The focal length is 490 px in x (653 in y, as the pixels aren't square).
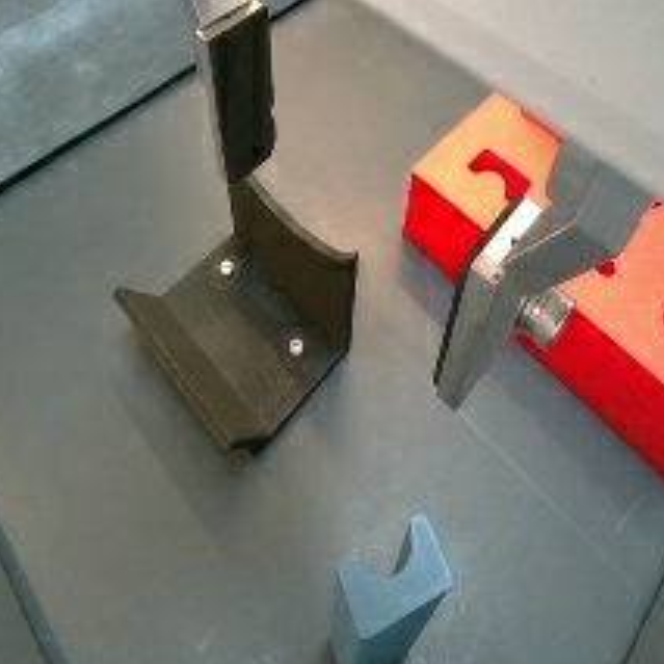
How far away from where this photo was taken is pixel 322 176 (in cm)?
42.4

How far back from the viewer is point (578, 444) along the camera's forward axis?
318 millimetres

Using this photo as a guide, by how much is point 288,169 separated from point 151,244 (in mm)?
127

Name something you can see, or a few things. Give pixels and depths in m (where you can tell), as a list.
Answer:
- red board [596,275]
- dark fixture [244,338]: 0.338 m

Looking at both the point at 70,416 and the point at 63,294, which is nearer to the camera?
the point at 70,416

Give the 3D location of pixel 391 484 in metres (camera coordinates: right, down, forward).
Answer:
(0.037, 0.071, 0.301)

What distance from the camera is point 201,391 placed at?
0.948 feet

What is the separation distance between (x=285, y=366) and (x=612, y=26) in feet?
0.918

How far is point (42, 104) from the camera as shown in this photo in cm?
41.4

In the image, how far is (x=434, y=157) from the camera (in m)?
0.363

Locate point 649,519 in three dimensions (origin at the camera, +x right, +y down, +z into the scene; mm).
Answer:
(194, 86, 297)

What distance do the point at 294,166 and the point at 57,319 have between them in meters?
0.212

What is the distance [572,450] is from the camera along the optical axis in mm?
316

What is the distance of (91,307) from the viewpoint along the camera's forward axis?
1.162 feet

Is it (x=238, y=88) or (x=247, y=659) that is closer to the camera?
(x=238, y=88)

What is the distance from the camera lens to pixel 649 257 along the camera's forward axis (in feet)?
1.062

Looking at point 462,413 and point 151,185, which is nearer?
point 462,413

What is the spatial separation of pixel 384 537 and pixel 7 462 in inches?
9.38
